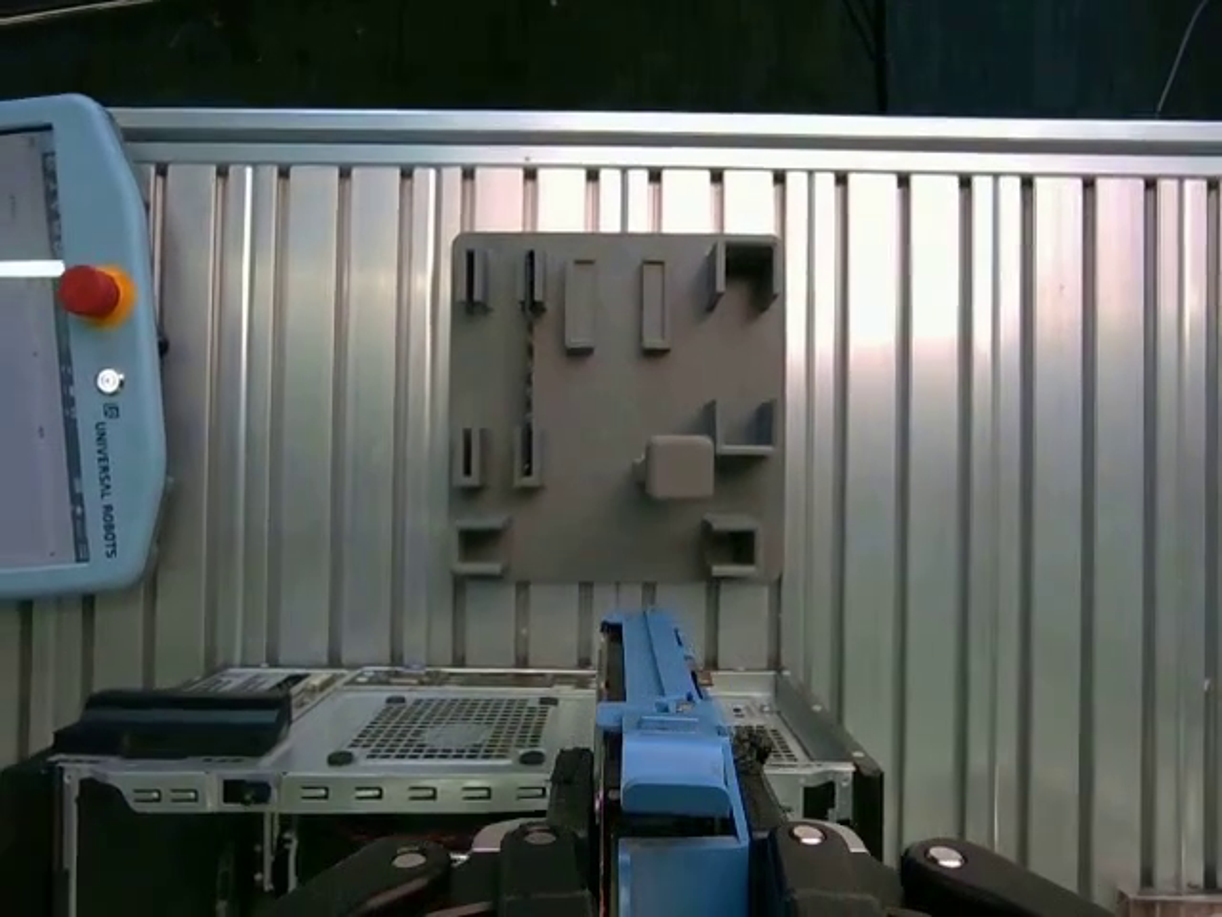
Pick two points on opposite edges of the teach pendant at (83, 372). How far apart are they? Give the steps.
Actual span ≈ 28.9 cm
Opposite edges: (83, 96), (83, 591)
Apparent span = 591 − 96 = 495 px
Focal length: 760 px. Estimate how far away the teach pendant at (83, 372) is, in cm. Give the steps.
Distance = focal length × actual span / apparent span = 760 × 28.9 / 495 = 44.4 cm
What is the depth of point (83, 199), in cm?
43.5
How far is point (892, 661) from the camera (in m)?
0.473
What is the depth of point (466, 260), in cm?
44.7
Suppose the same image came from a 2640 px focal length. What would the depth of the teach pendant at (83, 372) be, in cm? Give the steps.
Distance = focal length × actual span / apparent span = 2640 × 28.9 / 495 = 154.1 cm
